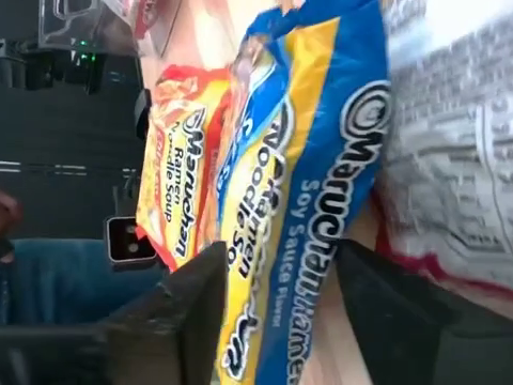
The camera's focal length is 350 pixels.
Give me the in-plane correction for aiming the gripper at the blue-and-yellow Maruchan packet near 304,137.
Right 0.4 cm; up 3.8 cm
Please tell me the depth of the blue-and-yellow Maruchan packet near 304,137 as seen from the camera.
~8.9 cm
